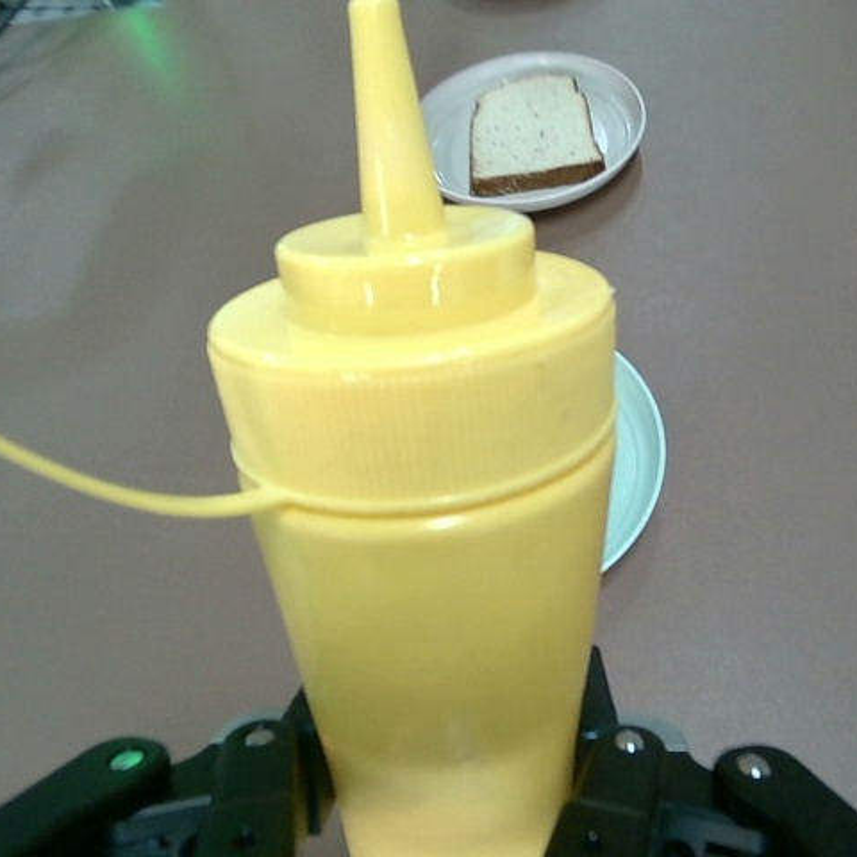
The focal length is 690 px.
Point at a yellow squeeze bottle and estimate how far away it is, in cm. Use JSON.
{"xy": [415, 382], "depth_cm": 7.9}
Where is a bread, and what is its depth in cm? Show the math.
Pixel: (531, 125)
Opposite edges: (471, 143), (590, 123)
Size in pixels = sqrt((590 - 471)^2 + (143 - 123)^2) = 121 px
Actual size ≈ 10.0 cm
Distance = focal length * actual size / size in pixels = 690 * 10.0 / 121 = 57.0 cm
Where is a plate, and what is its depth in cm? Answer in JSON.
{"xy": [613, 97], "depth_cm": 58.3}
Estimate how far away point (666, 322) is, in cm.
47.0
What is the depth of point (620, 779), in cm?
10.5
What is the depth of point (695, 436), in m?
0.421
